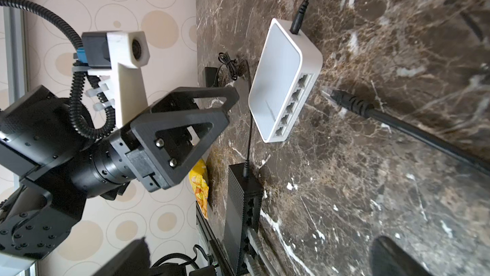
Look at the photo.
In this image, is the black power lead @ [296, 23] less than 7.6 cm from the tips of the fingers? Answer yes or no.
no

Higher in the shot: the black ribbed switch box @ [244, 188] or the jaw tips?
the black ribbed switch box @ [244, 188]

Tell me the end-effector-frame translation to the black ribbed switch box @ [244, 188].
1.9 cm left, 12.2 cm down and 16.7 cm forward

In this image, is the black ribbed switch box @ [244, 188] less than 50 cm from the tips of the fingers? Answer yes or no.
yes

